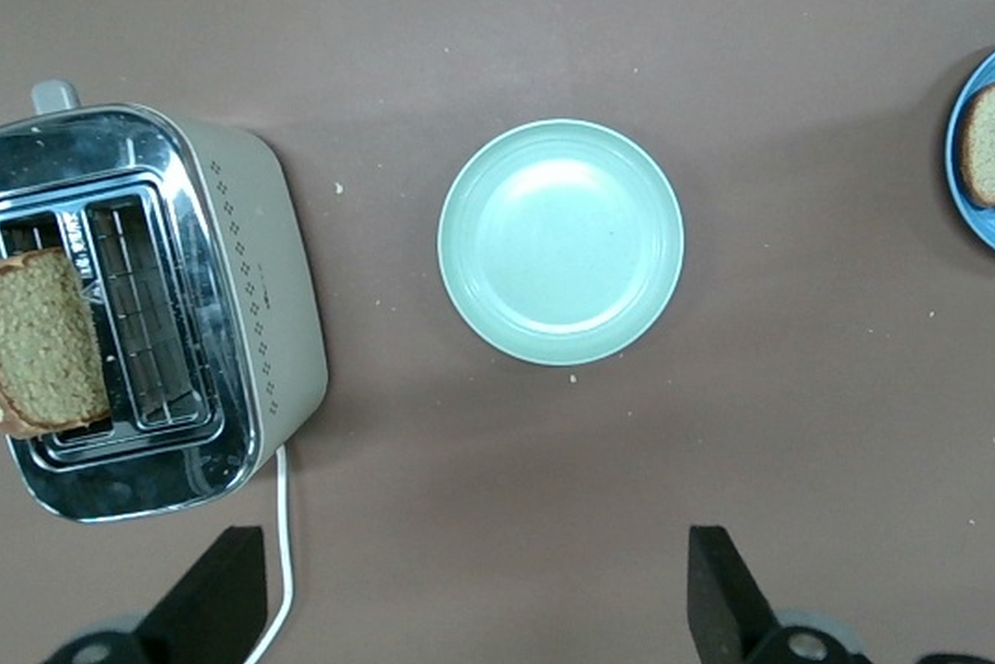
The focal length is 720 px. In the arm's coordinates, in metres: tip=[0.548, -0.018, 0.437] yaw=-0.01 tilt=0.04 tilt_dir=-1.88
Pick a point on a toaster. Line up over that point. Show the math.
Toaster: pixel (171, 216)
Where the gripper would land: (519, 278)
Offset right in the picture ≈ -0.199 m
Offset up in the picture ≈ 0.066 m
Picture right, in the arm's axes = (cos(yaw), sin(yaw)) = (cos(-0.01), sin(-0.01)) = (1.000, -0.010)
Picture up, in the arm's axes = (-sin(yaw), cos(yaw)) = (0.010, 1.000)
Move = offset right × picture right + offset up × picture up = -0.199 × (1.000, -0.010) + 0.066 × (0.010, 1.000) = (-0.198, 0.068) m
Goal = tip + move = (0.548, -0.018) + (-0.198, 0.068) = (0.350, 0.050) m
Distance to move = √((-0.198)² + 0.068²) = 0.209 m
Lined up before the move (within 0.02 m)? 0.209 ≥ 0.02, so no
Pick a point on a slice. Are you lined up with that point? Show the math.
Slice: pixel (23, 331)
Where the gripper would land: (519, 278)
Offset right in the picture ≈ -0.275 m
Offset up in the picture ≈ 0.004 m
Picture right, in the arm's axes = (cos(yaw), sin(yaw)) = (cos(-0.01), sin(-0.01)) = (1.000, -0.010)
Picture up, in the arm's axes = (-sin(yaw), cos(yaw)) = (0.010, 1.000)
Move = offset right × picture right + offset up × picture up = -0.275 × (1.000, -0.010) + 0.004 × (0.010, 1.000) = (-0.275, 0.007) m
Goal = tip + move = (0.548, -0.018) + (-0.275, 0.007) = (0.273, -0.011) m
Distance to move = √((-0.275)² + 0.007²) = 0.275 m
Lined up (within 0.02 m)? 0.275 ≥ 0.02, so no
